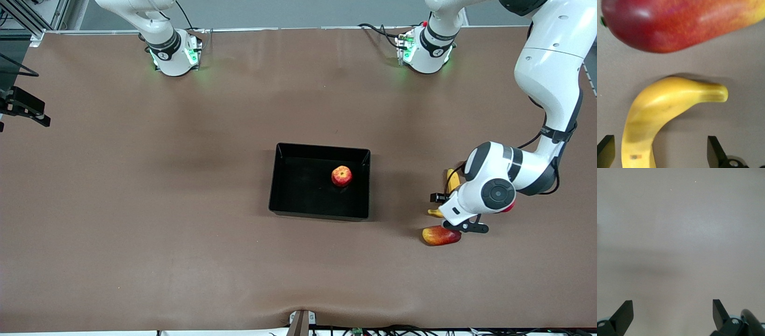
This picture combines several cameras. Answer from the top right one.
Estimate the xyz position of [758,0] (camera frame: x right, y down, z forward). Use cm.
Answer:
(4.9, -5.3, 10.9)

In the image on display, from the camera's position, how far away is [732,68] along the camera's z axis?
16.9 cm

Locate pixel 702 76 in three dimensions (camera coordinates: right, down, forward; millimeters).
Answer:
(21, -8, 174)

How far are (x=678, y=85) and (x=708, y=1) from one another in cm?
7.4

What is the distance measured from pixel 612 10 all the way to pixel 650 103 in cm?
8.0

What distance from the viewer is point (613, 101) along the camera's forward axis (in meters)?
0.194

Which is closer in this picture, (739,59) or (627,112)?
(739,59)

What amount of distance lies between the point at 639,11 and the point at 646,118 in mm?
92

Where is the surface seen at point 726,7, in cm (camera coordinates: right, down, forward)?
(2.8, -4.7, 10.6)

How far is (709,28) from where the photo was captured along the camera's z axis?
114mm

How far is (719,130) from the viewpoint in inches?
7.70

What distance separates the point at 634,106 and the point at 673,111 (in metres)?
0.038

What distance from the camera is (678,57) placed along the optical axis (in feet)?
0.554

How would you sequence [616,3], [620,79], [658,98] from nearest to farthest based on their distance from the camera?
[616,3], [658,98], [620,79]

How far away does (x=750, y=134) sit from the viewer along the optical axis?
194mm

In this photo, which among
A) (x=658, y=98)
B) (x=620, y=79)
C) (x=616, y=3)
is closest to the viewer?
(x=616, y=3)

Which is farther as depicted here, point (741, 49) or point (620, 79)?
point (620, 79)

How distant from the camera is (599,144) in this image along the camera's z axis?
130mm

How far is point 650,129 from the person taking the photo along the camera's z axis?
6.29 inches

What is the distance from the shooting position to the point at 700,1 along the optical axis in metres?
0.101

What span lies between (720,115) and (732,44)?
7.6 cm

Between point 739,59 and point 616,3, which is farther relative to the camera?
point 739,59
